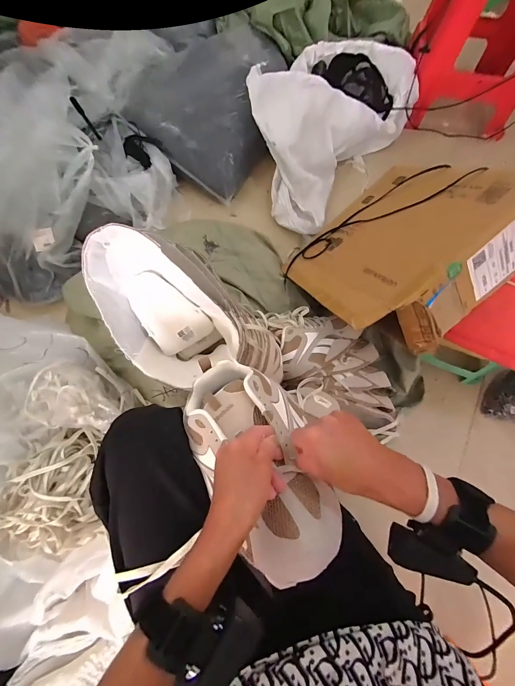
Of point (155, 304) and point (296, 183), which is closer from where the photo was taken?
point (155, 304)

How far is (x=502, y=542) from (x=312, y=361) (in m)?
0.382

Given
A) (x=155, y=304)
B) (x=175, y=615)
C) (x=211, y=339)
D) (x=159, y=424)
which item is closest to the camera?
(x=175, y=615)

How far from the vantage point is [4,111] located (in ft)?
2.771

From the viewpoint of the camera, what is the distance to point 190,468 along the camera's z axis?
1.177ft

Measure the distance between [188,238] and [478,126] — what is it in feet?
4.289

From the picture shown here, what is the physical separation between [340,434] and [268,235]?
81.3cm

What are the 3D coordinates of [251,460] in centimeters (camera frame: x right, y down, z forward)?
(-0.6, 11.3, 28.8)

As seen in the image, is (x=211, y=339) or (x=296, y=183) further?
(x=296, y=183)

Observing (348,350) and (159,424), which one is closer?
(159,424)

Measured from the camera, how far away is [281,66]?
1.026 meters

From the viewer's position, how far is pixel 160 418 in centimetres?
36.0

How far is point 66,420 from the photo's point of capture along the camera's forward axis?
514 millimetres

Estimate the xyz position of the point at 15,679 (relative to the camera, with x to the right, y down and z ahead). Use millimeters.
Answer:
(-444, 618, 548)

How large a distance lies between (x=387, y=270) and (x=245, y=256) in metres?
0.319

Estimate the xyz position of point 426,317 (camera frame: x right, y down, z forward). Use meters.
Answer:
(0.293, -0.045, 0.519)

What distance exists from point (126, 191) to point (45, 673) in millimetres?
1088

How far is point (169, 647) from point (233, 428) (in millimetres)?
186

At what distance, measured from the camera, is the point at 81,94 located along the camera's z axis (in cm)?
94.1

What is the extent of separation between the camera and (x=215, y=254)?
68.5 centimetres

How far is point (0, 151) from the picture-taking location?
0.770m

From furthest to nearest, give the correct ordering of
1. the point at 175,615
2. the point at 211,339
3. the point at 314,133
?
the point at 314,133 → the point at 211,339 → the point at 175,615

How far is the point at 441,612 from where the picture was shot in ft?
1.969
